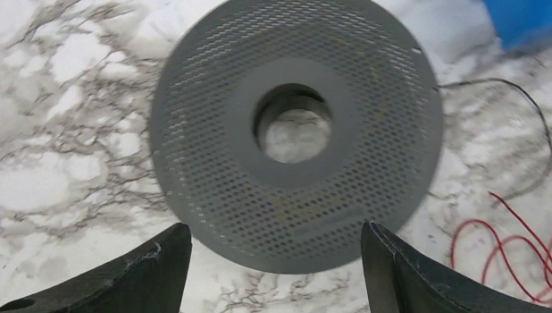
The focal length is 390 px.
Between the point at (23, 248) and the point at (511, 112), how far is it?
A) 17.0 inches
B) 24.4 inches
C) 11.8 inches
A)
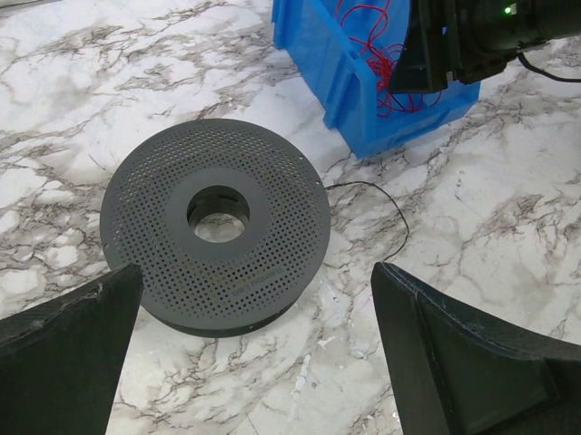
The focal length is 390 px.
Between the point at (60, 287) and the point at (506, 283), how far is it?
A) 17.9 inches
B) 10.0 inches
A)
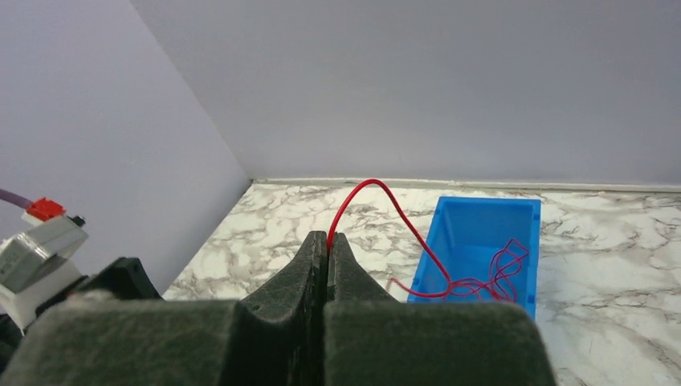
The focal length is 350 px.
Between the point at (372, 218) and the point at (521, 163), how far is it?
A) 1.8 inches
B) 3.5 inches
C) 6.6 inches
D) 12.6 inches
D)
